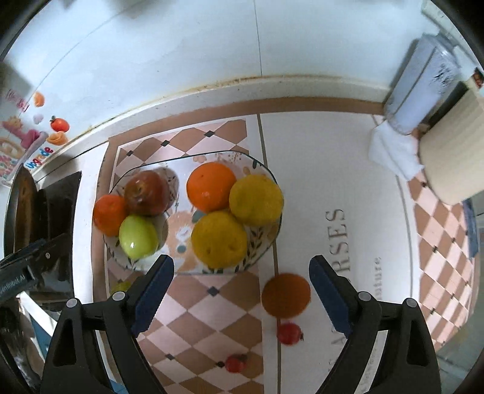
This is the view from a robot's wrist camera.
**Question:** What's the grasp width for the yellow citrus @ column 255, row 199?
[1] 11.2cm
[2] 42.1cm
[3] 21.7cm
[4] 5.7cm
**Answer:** 4

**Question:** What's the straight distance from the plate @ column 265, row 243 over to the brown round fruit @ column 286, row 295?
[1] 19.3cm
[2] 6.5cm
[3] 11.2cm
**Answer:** 2

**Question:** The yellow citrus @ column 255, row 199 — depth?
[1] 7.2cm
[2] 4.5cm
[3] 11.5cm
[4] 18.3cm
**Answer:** 4

